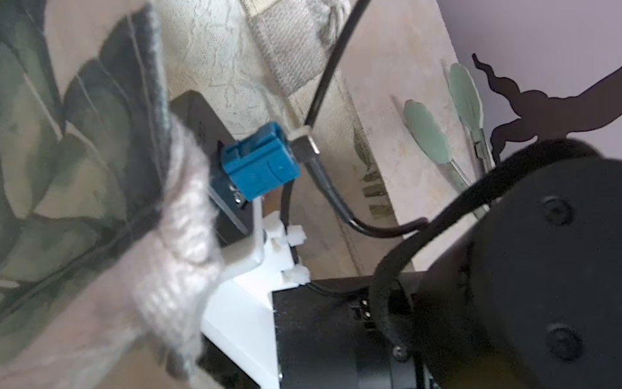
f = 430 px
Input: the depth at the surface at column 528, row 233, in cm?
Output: Approx. 11.0cm
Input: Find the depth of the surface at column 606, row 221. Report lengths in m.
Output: Approx. 0.111m
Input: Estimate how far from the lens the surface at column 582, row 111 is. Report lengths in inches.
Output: Approx. 27.7in
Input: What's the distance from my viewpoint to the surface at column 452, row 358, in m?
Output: Approx. 0.133m
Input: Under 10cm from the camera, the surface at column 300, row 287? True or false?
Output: False
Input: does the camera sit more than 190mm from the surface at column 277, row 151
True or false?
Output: False
